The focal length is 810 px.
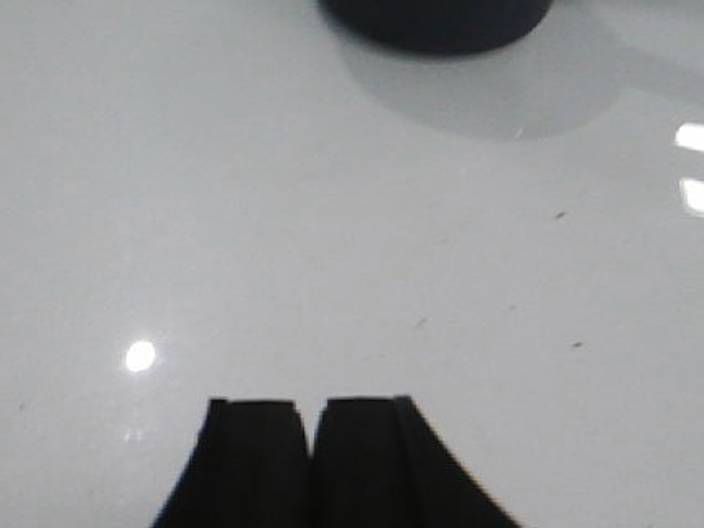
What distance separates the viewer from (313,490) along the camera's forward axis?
3.85 inches

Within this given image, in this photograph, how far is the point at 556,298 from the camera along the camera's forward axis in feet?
1.294

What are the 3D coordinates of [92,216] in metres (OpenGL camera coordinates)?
(-0.130, 0.024, -0.399)

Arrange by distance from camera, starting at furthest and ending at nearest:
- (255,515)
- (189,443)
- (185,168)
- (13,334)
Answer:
(185,168) → (13,334) → (189,443) → (255,515)

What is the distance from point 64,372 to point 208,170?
0.137 m

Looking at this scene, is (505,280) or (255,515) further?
(505,280)

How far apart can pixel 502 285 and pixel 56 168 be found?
0.776 feet

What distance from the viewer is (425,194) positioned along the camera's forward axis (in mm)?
431

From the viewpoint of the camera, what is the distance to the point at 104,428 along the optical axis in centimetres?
32.7

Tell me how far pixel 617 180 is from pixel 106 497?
0.310 m

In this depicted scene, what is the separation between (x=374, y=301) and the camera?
1.255 feet

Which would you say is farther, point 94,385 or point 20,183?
point 20,183

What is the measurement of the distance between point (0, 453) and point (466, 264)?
226 mm

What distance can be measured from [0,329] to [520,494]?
230mm

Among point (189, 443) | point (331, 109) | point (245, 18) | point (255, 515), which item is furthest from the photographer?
point (245, 18)

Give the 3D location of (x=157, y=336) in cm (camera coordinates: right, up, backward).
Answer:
(-8.7, -3.2, -35.8)

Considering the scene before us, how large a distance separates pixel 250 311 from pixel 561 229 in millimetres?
168

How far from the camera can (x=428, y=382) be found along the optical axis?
35.7cm

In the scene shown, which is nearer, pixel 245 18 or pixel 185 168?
pixel 185 168

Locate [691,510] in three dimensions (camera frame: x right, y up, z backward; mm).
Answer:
(132, -96, -332)

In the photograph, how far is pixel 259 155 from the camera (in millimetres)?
438

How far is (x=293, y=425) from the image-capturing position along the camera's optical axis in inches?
4.25

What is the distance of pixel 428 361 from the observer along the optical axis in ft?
1.196
